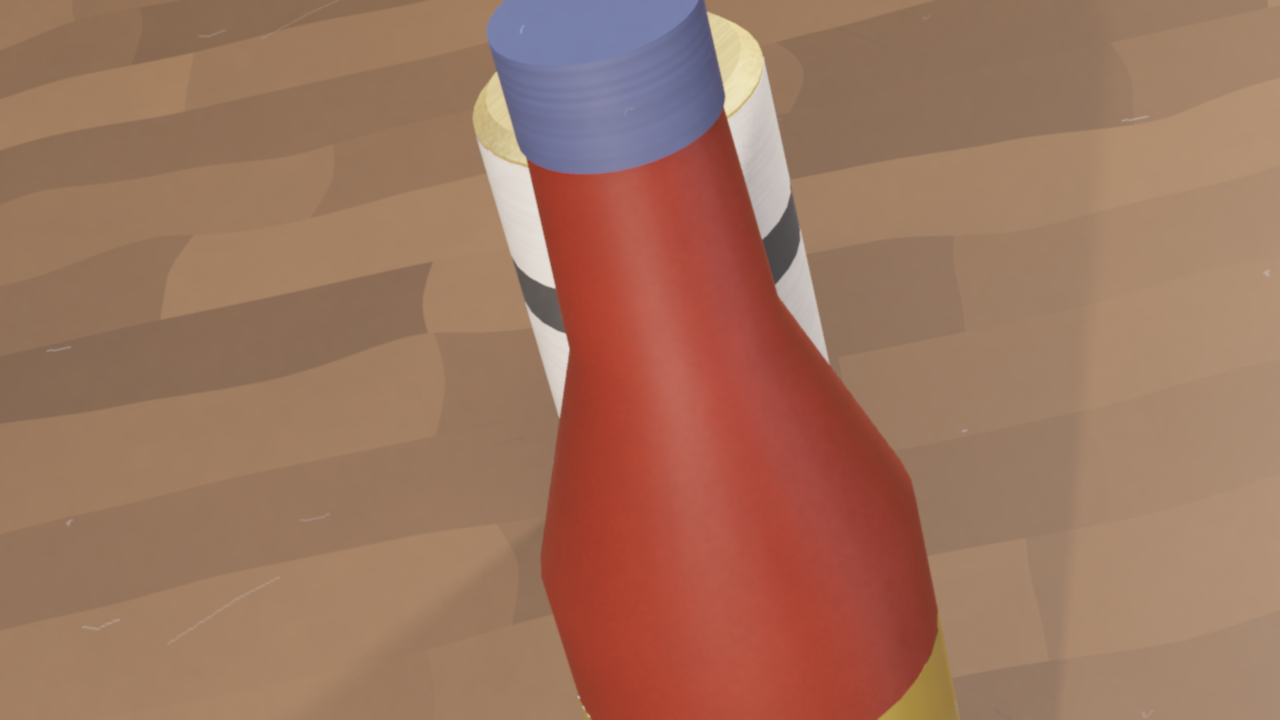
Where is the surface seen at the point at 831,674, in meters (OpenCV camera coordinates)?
(0.029, 0.047, 0.379)

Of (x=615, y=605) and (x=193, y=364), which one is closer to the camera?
(x=615, y=605)

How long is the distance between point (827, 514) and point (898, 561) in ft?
0.06

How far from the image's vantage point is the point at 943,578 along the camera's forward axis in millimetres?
586

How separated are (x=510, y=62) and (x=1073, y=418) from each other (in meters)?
0.32

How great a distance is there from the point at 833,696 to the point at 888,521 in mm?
28

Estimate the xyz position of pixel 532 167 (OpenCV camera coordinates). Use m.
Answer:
(-0.015, -0.027, 0.352)

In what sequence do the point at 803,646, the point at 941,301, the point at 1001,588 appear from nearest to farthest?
the point at 803,646, the point at 1001,588, the point at 941,301

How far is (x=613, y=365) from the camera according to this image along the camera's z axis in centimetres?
36.3

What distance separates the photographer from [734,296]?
14.12 inches

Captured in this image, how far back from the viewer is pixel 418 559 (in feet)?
2.08

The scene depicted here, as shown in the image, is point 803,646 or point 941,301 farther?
point 941,301

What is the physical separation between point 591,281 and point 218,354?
394mm

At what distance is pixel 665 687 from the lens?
37.9 centimetres

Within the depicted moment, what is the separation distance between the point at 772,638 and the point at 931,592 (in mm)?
38

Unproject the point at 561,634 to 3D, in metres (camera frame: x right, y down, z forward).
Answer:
(-0.012, 0.043, 0.396)

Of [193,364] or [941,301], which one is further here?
[193,364]

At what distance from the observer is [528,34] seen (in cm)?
34.3

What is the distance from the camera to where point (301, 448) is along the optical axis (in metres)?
0.69

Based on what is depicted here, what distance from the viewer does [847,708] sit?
1.259 ft

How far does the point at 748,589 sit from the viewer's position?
370 mm

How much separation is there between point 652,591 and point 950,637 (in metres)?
0.21

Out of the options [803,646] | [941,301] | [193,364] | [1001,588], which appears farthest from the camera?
[193,364]
